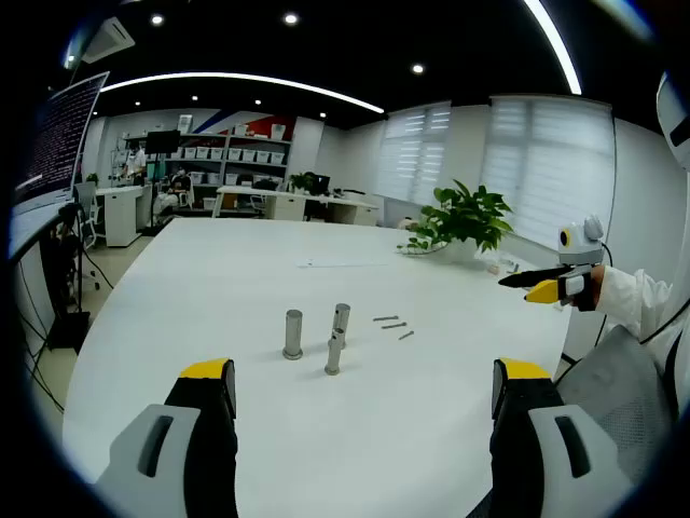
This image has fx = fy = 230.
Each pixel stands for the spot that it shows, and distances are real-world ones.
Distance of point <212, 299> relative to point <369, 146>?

571.0 cm

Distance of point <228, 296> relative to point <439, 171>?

371.3 cm

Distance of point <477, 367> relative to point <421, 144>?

426.1 cm

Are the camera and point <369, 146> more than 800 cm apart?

No

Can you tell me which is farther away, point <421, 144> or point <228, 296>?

Point <421, 144>

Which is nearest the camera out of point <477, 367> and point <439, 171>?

Point <477, 367>

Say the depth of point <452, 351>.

36.5 cm

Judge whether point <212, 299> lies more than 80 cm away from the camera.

No

